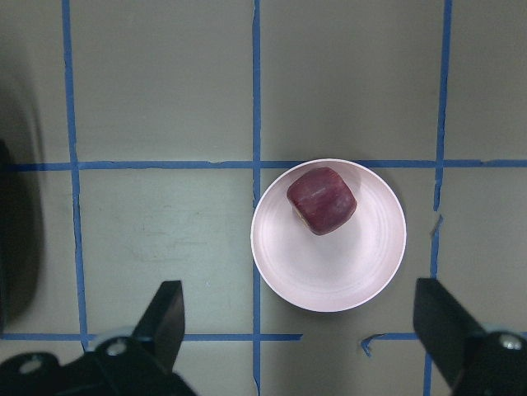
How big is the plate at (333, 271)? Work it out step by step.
Actual size ≈ 19.6 cm
Opposite edges: (250, 235), (406, 235)
Apparent size = 406 − 250 = 156 px
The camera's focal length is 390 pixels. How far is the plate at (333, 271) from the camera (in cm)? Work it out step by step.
Depth = focal length × actual size / apparent size = 390 × 19.6 / 156 = 49.0 cm
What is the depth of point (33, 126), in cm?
49.5
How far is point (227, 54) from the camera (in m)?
0.485
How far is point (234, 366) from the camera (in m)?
0.535
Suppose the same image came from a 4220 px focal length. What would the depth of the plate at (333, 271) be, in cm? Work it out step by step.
Depth = focal length × actual size / apparent size = 4220 × 19.6 / 156 = 530.2 cm
